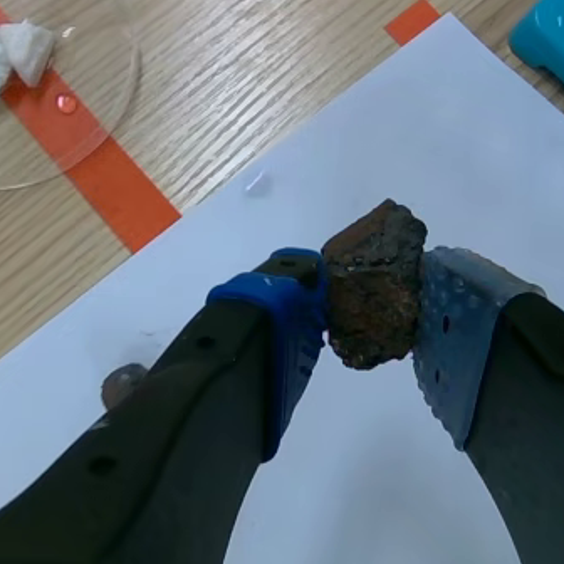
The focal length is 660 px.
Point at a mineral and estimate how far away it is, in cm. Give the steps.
Pixel: (375, 296)
Edges: (363, 370), (377, 207)
Size in the image = √((377 - 363)² + (370 - 207)²) = 164 px
True size ≈ 3.6 cm
Distance = focal length × true size / size in the image = 660 × 3.6 / 164 = 14.5 cm
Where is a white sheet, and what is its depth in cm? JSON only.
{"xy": [559, 277], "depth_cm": 20.5}
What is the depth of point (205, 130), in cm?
22.1
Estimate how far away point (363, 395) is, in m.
0.198
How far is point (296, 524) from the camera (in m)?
0.189
